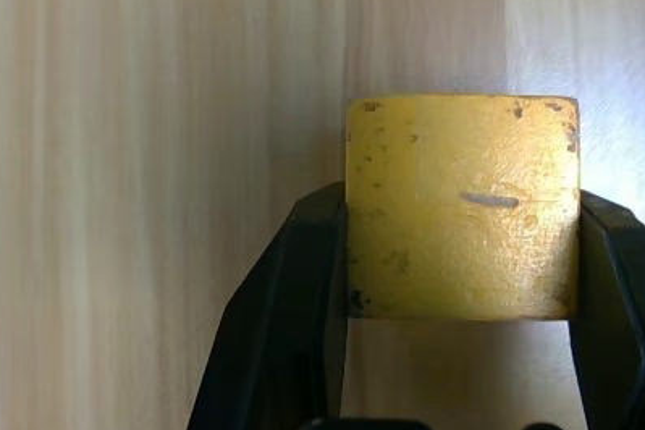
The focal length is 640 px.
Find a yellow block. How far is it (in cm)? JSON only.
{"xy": [464, 183], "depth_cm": 10.6}
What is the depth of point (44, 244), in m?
0.163
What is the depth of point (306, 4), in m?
0.161
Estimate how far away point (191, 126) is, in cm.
16.2
